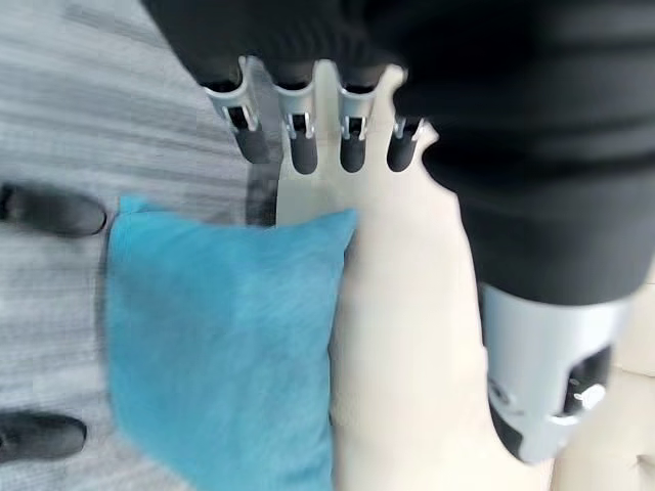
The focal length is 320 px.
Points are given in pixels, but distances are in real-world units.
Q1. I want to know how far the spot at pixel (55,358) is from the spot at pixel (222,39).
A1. 0.606m

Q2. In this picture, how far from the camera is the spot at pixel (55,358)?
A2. 0.487m

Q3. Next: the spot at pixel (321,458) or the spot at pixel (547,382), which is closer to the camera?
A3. The spot at pixel (547,382)

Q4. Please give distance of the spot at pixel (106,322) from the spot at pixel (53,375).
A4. 0.103m

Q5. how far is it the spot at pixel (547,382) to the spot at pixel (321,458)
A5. 0.334m

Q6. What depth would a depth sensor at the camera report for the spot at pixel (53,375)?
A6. 0.487m

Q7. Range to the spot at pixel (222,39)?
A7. 0.073m

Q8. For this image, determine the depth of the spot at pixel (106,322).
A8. 0.515m

